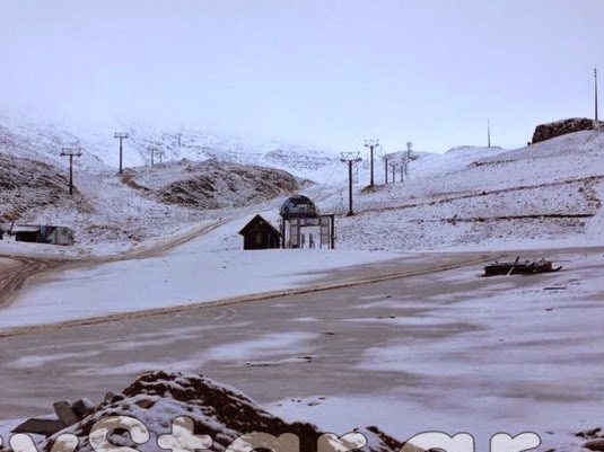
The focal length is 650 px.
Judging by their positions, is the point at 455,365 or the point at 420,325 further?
the point at 420,325

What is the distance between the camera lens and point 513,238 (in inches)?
1879

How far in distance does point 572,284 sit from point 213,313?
32.8 ft

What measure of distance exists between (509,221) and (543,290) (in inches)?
1436

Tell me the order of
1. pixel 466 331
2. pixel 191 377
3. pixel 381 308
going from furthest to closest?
pixel 381 308, pixel 466 331, pixel 191 377

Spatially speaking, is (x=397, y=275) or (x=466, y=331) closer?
(x=466, y=331)

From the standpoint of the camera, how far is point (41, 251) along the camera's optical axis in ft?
174

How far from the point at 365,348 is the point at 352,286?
12.9 m

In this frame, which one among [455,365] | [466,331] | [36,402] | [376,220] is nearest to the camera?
[36,402]

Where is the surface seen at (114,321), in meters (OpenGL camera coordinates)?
(-4.81, -2.47, -16.29)

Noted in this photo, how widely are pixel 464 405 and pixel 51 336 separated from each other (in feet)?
32.9

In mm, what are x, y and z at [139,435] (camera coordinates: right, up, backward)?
(-1071, -1385, -4181)

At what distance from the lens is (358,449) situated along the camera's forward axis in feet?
15.1

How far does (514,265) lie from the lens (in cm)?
2411

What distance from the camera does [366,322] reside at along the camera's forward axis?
1452 cm

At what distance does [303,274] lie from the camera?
3025cm

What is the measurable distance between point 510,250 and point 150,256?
26.3 meters

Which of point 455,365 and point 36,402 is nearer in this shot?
point 36,402

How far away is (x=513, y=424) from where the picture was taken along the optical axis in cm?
572

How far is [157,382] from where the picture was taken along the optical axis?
16.5 feet

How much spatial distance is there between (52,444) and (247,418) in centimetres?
140

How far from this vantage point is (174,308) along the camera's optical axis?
19.4m

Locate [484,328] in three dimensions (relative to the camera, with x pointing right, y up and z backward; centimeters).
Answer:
(341, -193, -1242)
